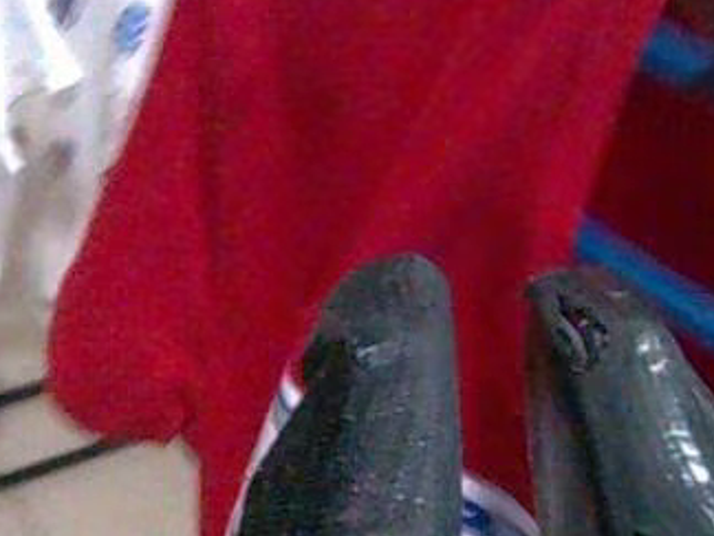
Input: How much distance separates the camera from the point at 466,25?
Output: Approximately 21.2 cm
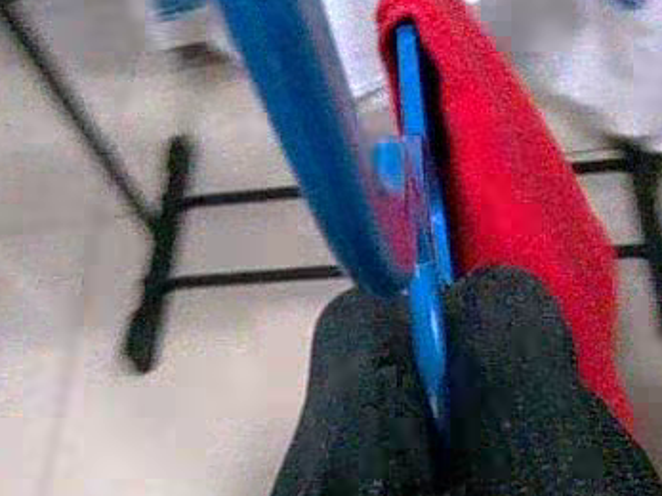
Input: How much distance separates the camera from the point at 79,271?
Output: Approximately 101.6 cm
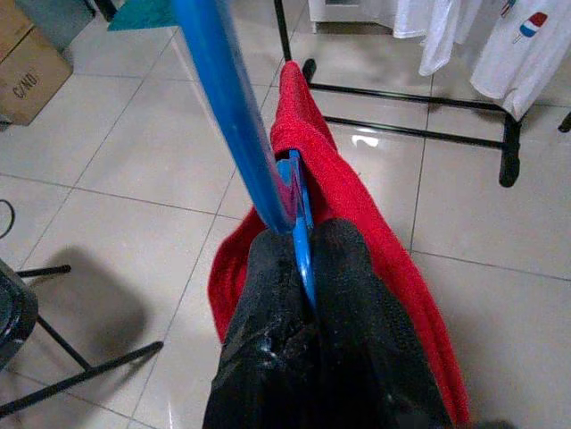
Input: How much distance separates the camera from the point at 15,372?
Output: Approximately 93.5 cm
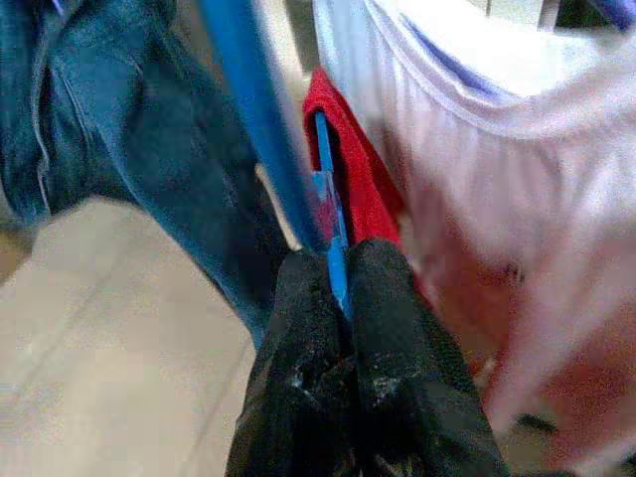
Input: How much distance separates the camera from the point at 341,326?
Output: Approximately 6.9 cm
